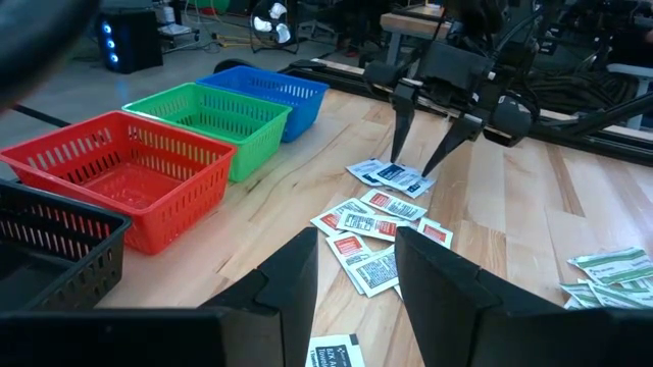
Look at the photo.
How far back from the lens is point <82, 115>?
[a] 1.21m
[b] 2.32m
=> b
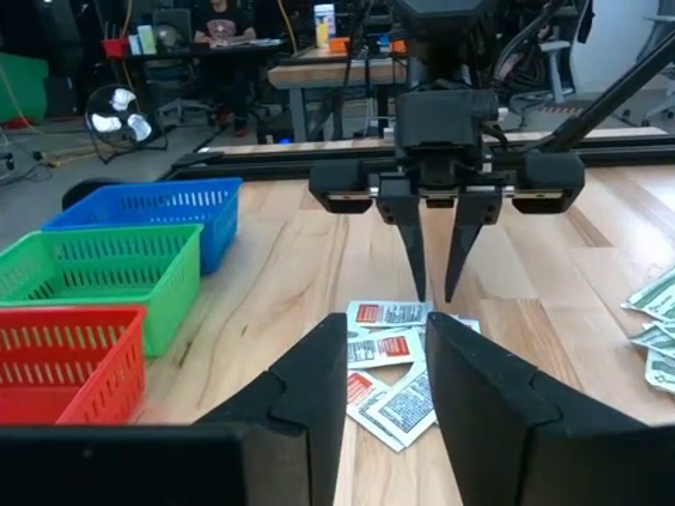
How far back from the lens is point <483, 78>?
[a] 0.48m
[b] 0.32m
[c] 0.21m
[d] 0.73m
=> b
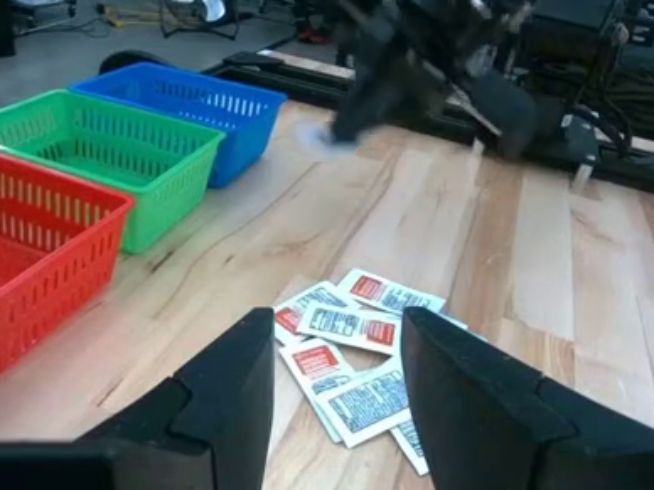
How far back from the lens is point <491, 305>?
[a] 0.58m
[b] 0.94m
[c] 0.36m
[d] 1.52m
=> c
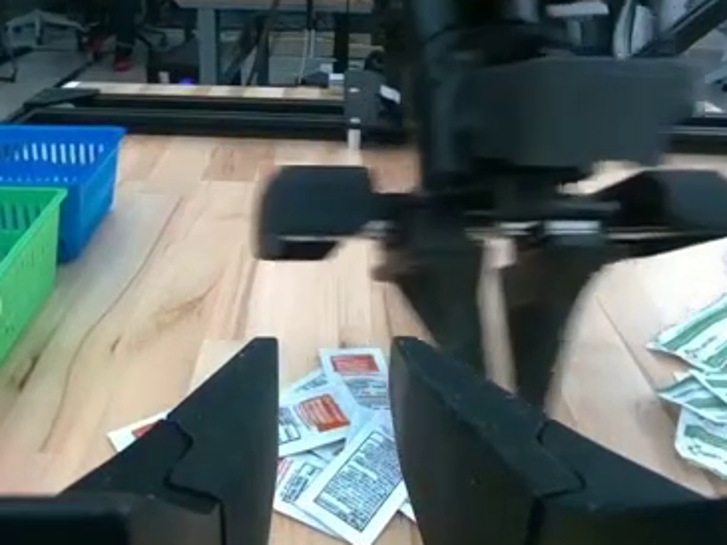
How far back from the lens is point <471, 277>?
[a] 0.11m
[b] 0.24m
[c] 0.52m
=> b
